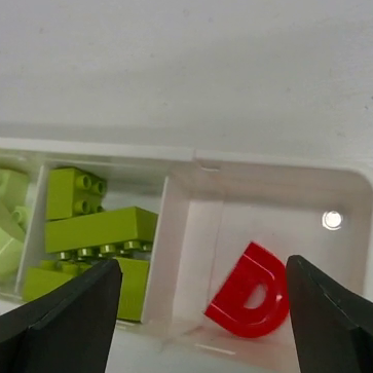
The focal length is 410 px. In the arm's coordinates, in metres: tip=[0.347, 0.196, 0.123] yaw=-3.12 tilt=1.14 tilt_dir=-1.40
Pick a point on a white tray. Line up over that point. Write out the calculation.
White tray: pixel (361, 189)
Going straight down, the gripper lands at: (255, 281)
Gap right in the picture ≈ 0.059 m
Gap up in the picture ≈ 0.037 m
Picture right, in the arm's axes = (cos(yaw), sin(yaw)) = (cos(-3.12), sin(-3.12)) = (-1.000, -0.022)
Picture up, in the arm's axes = (-sin(yaw), cos(yaw)) = (0.022, -1.000)
Move = gap right · picture right + gap up · picture up = 0.059 · (-1.000, -0.022) + 0.037 · (0.022, -1.000) = (-0.058, -0.038) m
New position = tip + move = (0.347, 0.196) + (-0.058, -0.038) = (0.289, 0.158) m
Distance to move = √((-0.058)² + (-0.038)²) = 0.069 m
Lined up to begin with (within 0.02 m)? 0.069 ≥ 0.02, so no
